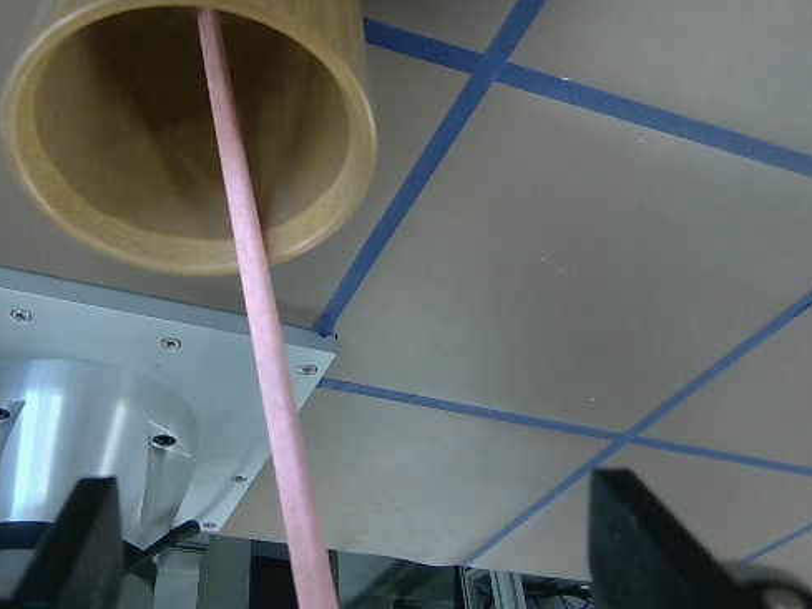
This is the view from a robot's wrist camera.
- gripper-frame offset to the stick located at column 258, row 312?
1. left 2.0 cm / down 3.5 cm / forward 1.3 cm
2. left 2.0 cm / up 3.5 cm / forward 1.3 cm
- 2.
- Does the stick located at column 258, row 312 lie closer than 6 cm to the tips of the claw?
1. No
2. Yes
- 2.
